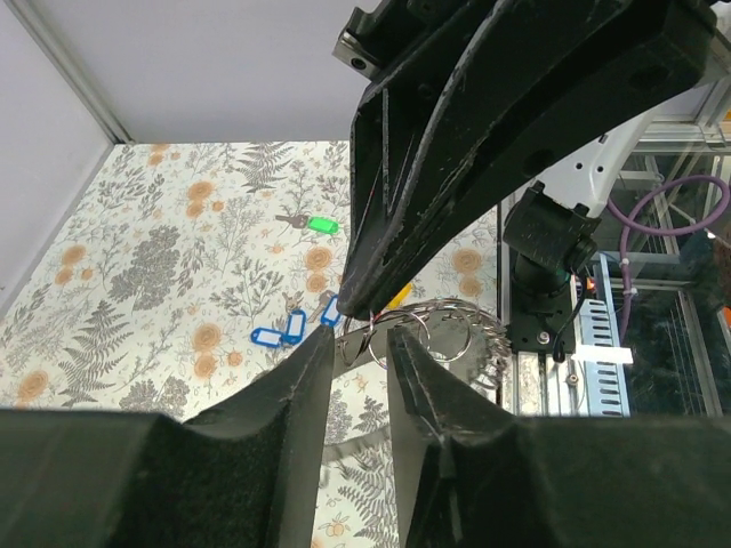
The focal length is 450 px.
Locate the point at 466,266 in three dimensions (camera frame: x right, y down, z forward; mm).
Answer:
(129, -17, 582)

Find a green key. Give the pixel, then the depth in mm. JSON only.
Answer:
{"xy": [326, 226], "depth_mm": 652}

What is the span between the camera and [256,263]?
635 millimetres

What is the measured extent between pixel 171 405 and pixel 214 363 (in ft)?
0.225

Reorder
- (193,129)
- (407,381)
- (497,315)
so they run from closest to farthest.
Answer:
(407,381)
(497,315)
(193,129)

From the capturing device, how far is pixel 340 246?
63.1cm

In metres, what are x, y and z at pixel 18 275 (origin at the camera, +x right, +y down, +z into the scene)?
(-0.556, -0.006, 0.698)

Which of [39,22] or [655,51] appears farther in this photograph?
[39,22]

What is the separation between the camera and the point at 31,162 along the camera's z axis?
71.5cm

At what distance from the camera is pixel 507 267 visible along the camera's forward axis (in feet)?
1.865

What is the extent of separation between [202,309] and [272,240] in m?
0.140

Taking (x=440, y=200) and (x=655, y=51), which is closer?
(x=655, y=51)

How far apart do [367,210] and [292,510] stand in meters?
0.115

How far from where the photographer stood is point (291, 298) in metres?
0.595

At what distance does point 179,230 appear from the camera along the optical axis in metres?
0.694

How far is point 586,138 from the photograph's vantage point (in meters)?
0.121

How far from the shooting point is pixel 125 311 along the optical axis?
62.3cm

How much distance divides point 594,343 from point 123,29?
82.1 centimetres
